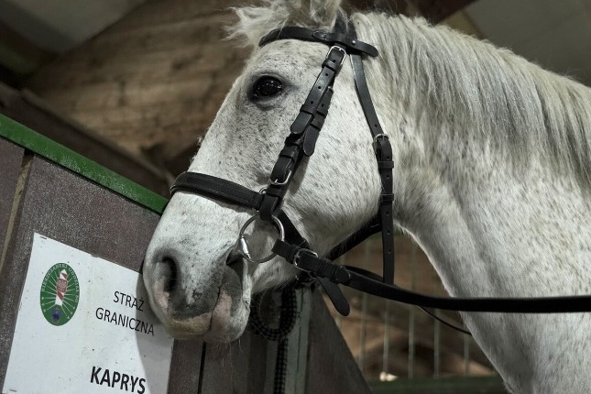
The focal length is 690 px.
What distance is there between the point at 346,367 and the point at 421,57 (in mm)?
1025

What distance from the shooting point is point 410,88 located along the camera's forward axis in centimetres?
174

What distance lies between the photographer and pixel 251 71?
5.70 feet

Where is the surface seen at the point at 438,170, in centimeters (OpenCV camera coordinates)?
(36, -7, 171)

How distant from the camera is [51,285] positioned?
1.37 m

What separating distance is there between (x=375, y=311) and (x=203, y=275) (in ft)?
19.6

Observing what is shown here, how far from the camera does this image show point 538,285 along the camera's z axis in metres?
1.51

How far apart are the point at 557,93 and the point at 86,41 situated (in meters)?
3.78

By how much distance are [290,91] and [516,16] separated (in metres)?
3.88

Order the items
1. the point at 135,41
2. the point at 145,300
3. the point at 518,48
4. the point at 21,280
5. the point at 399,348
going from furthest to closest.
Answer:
the point at 399,348 > the point at 518,48 > the point at 135,41 > the point at 145,300 > the point at 21,280

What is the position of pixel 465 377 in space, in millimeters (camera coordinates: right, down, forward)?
(914, 970, 3710)

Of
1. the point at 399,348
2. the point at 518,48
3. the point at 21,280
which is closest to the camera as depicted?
the point at 21,280

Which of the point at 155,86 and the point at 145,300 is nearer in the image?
the point at 145,300

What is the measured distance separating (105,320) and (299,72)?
0.73m

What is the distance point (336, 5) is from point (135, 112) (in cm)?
325

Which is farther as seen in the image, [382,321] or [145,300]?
[382,321]

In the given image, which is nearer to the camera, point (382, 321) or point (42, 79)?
point (42, 79)

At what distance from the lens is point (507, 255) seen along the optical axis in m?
1.55

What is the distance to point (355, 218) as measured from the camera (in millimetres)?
1662

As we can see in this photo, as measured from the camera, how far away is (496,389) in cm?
353

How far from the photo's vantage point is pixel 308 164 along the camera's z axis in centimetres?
160

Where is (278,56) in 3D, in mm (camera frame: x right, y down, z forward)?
(-44, -356, 1737)

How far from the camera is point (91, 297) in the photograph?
1.45 metres
